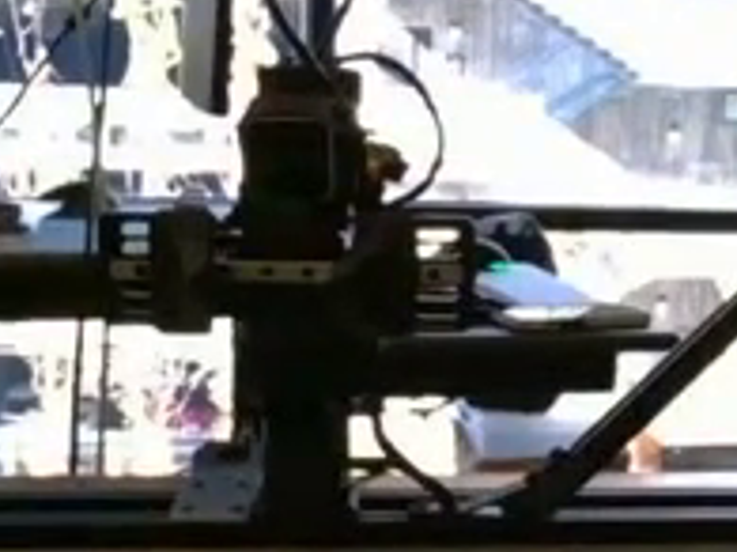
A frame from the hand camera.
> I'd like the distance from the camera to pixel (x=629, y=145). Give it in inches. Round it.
130 inches
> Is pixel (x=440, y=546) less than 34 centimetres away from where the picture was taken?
Nope
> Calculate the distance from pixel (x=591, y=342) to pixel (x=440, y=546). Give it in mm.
465 millimetres
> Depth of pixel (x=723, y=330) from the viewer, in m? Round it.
0.79 metres
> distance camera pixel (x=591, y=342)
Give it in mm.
1186 millimetres
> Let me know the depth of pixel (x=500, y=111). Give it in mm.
3312 millimetres
